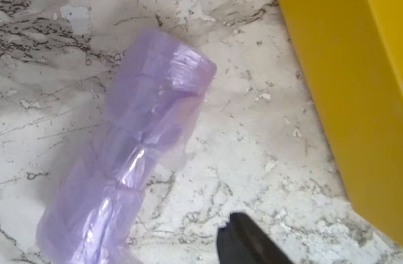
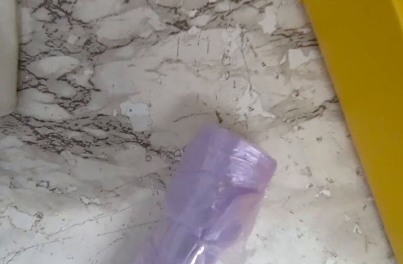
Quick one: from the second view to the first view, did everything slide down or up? Up
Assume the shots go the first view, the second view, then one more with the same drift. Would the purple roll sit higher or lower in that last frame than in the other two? Lower
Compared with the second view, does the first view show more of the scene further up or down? Down
